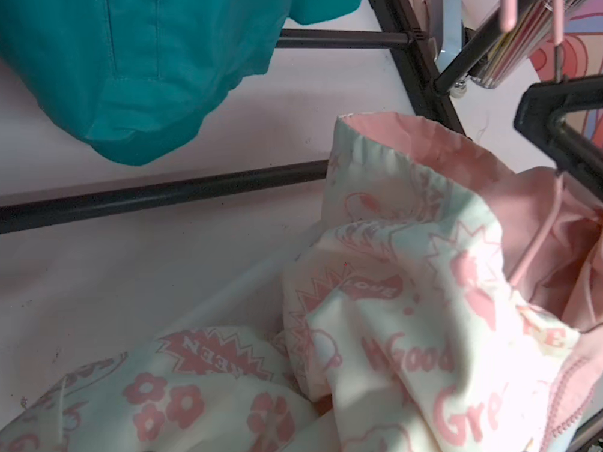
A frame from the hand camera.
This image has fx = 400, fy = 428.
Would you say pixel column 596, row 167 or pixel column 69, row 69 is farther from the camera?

pixel column 69, row 69

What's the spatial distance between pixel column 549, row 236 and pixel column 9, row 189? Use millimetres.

388mm

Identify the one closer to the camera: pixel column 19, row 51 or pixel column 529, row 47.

pixel column 19, row 51

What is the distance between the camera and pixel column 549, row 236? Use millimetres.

185mm

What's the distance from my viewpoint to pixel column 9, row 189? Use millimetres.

344mm

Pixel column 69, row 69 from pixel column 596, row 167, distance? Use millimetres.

233mm

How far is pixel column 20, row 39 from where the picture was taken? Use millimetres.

183mm

